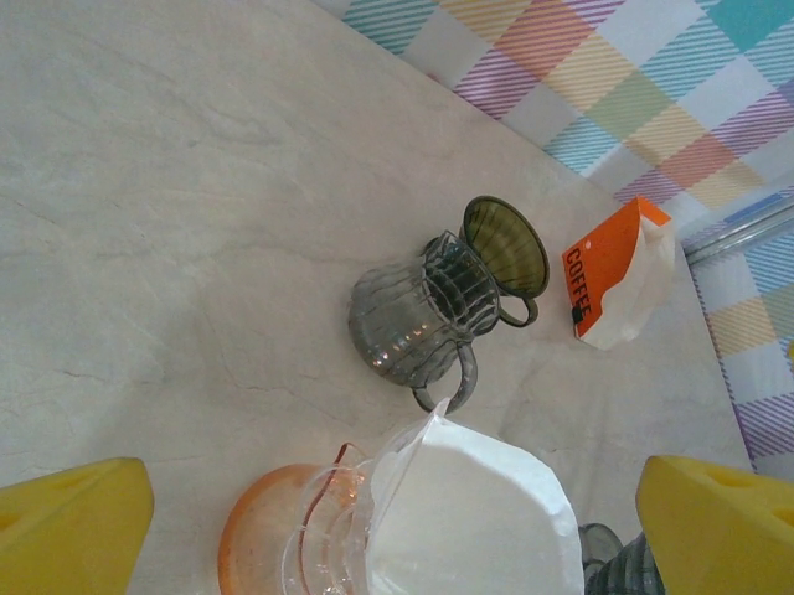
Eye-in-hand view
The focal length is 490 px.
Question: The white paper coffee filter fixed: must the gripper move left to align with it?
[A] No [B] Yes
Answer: A

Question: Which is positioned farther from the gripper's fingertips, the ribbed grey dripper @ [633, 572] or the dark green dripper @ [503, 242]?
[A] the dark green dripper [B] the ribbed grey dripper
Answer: A

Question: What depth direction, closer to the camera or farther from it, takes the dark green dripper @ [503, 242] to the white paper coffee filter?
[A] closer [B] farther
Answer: A

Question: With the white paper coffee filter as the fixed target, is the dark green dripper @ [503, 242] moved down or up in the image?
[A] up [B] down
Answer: B

